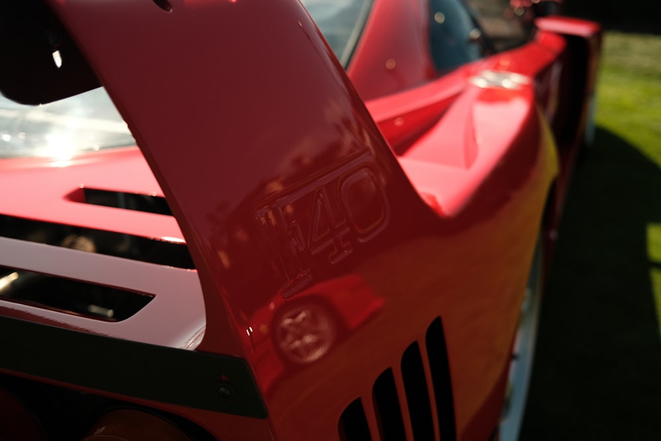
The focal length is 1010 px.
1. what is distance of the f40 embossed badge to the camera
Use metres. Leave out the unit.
1.26
